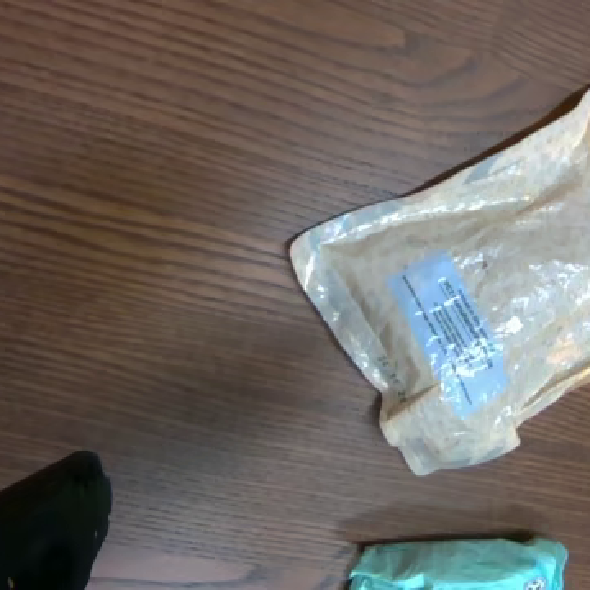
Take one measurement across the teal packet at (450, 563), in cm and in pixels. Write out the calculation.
Physical span ≈ 11.3 cm
Edge pixels: (356, 563), (564, 563)
Span in pixels = 564 − 356 = 208 px
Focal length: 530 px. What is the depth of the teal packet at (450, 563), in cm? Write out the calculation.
Depth = focal length × physical span ÷ span in pixels = 530 × 11.3 ÷ 208 = 28.8 cm
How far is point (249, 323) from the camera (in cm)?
26.3
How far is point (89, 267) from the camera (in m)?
0.25
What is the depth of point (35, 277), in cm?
24.1
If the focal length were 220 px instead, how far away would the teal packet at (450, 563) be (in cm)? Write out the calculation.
Depth = focal length × physical span ÷ span in pixels = 220 × 11.3 ÷ 208 = 12.0 cm
